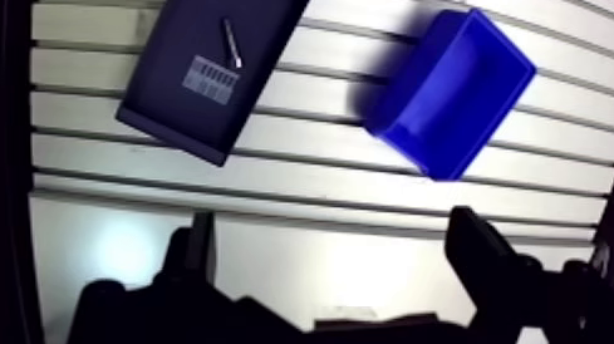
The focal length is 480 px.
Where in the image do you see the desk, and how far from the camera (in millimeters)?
(347, 188), 562 millimeters

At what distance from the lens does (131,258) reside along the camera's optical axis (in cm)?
54.5

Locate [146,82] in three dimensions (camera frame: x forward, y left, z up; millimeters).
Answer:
(477, 166, 94)

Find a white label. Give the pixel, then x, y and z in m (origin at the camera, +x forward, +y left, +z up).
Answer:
(212, 82), at (0.488, 0.097, 0.093)

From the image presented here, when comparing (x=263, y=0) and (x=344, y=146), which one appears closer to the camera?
(x=263, y=0)

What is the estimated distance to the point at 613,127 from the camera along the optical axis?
0.594 metres

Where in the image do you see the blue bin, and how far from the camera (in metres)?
(458,82), 0.532 metres

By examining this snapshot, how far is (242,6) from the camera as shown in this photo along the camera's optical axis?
0.465 metres

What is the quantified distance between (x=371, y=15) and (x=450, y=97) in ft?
0.437

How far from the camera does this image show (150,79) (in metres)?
0.477

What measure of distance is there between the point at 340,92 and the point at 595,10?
1.211ft

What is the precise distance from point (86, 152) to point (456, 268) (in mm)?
455

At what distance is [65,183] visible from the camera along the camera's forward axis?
20.18 inches

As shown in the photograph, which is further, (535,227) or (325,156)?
(535,227)

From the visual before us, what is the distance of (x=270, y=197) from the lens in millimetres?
556

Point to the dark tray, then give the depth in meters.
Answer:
(259, 1), 0.465 meters

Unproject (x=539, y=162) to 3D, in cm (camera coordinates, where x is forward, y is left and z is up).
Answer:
(58.9, -31.1, 1.1)

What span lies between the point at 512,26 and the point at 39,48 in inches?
21.19

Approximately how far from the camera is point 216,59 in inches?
18.90

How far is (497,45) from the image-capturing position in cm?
46.3

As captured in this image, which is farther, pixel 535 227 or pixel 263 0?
pixel 535 227
